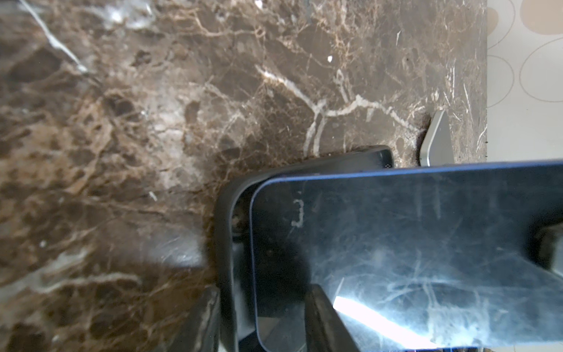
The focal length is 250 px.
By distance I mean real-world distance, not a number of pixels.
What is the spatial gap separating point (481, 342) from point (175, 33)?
0.540 feet

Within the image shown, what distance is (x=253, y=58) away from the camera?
4.11 inches

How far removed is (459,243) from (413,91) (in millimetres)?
173

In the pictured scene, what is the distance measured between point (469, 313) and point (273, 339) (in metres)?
0.080

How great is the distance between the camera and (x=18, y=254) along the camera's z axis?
58mm

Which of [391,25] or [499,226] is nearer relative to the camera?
[499,226]

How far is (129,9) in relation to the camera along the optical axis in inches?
2.75

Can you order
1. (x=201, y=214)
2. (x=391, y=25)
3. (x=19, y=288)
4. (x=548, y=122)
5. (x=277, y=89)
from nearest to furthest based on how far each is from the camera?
1. (x=19, y=288)
2. (x=201, y=214)
3. (x=277, y=89)
4. (x=391, y=25)
5. (x=548, y=122)

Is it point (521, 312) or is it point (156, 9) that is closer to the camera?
point (156, 9)

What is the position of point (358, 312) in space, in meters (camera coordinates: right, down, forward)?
(0.030, 0.051, 0.106)

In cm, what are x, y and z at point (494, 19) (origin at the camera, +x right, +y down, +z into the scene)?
(42.0, -29.2, 50.7)

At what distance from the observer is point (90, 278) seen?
7.0 cm

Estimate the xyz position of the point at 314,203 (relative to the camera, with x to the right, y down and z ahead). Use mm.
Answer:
(12, 10, 97)

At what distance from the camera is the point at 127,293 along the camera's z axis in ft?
0.253

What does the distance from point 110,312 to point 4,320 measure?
2.4 centimetres

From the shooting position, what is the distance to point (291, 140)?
12.5 cm

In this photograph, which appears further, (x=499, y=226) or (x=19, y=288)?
(x=499, y=226)

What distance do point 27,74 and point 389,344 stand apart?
5.88 inches

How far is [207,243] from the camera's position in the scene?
9.6cm

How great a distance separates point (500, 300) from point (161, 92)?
0.150 metres

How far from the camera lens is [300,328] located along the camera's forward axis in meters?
0.104

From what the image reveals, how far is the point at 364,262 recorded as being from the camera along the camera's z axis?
4.04 inches

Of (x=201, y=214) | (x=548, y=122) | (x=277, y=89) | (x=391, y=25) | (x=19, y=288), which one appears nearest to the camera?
(x=19, y=288)
